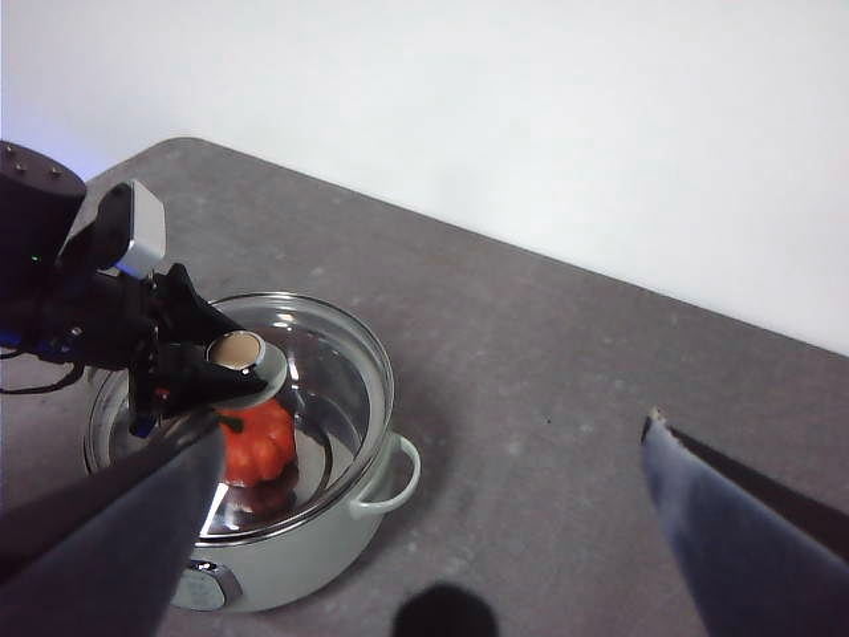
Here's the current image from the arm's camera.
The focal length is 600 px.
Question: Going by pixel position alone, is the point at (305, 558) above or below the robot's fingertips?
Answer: Below.

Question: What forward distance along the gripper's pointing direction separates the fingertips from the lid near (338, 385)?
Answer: About 0.388 m.

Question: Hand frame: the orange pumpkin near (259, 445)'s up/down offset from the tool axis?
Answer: Down 0.202 m.

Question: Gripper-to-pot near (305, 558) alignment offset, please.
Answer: Left 0.096 m; down 0.258 m.

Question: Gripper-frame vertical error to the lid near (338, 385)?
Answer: Down 0.193 m.

